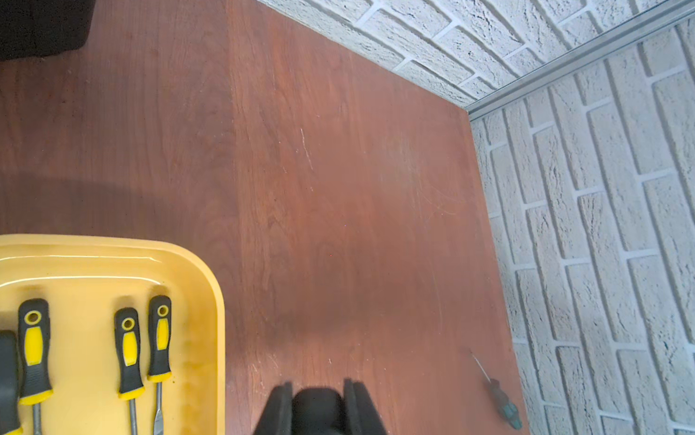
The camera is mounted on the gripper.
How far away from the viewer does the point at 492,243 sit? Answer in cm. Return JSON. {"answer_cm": 71.6}
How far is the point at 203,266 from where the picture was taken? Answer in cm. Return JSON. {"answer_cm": 22.6}
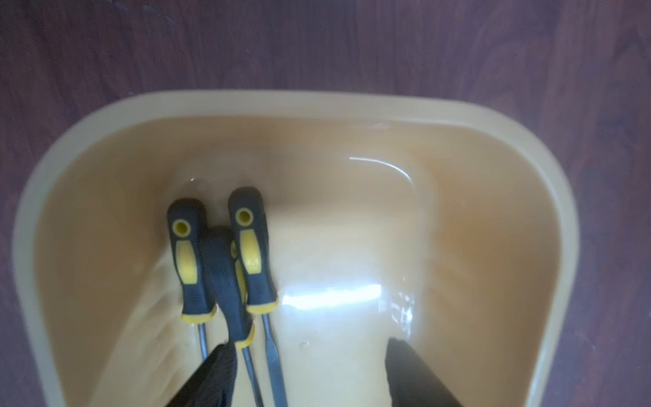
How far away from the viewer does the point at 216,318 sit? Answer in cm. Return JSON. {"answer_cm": 14.6}
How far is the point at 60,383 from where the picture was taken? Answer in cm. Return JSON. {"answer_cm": 7.6}
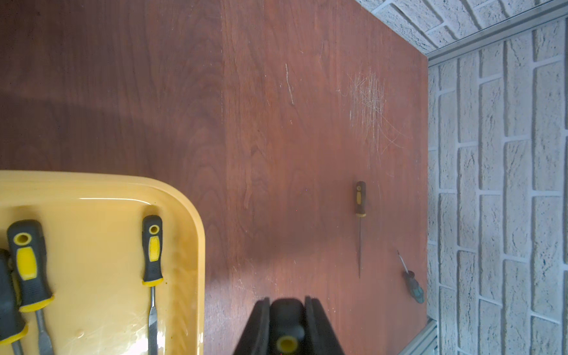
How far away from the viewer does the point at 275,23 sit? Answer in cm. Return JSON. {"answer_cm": 30.7}
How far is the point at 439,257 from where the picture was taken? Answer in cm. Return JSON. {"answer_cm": 62.7}
